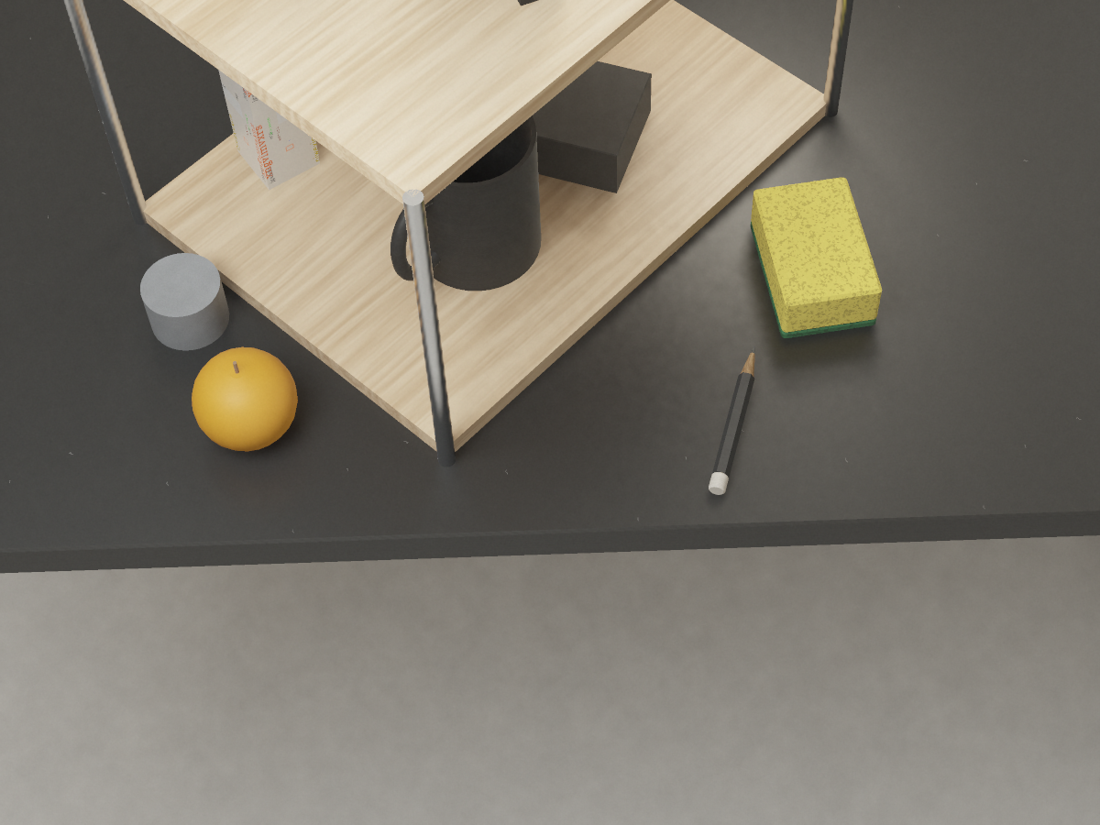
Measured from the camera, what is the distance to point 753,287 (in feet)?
4.38

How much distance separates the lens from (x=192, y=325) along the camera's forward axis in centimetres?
129.6

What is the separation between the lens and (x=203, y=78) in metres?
1.45

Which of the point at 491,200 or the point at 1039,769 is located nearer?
the point at 491,200

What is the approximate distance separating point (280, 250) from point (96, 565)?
0.815 feet

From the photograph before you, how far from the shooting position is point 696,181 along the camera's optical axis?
4.490 feet

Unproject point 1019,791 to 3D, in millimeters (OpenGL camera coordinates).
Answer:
(492, -397, -2077)

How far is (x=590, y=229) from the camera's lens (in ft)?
4.42

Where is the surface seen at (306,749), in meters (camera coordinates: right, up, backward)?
(-0.261, -0.361, -2.123)

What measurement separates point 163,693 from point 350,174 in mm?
957

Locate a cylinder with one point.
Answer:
[184,302]

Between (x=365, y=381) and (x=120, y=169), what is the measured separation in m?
0.23

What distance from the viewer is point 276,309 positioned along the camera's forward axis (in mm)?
1318

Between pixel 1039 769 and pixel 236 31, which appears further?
pixel 1039 769

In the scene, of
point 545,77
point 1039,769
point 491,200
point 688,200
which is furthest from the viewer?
point 1039,769

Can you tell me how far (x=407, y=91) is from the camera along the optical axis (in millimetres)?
1087

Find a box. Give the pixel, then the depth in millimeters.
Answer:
(594, 126), 1345 millimeters

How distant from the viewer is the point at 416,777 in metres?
2.10

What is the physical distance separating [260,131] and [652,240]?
27.3cm
